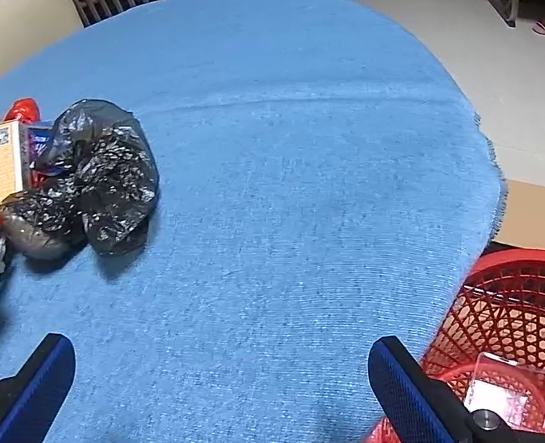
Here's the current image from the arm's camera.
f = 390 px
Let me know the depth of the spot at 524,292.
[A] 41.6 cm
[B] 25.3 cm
[B] 25.3 cm
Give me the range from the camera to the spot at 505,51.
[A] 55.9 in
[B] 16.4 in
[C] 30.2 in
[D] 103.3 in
[A] 55.9 in
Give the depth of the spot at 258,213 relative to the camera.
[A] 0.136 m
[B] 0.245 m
[B] 0.245 m
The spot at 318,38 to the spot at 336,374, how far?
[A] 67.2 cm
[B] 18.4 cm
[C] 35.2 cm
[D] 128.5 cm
[C] 35.2 cm
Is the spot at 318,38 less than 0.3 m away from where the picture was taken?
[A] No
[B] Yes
[A] No
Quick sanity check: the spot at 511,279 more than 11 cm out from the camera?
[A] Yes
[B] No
[A] Yes
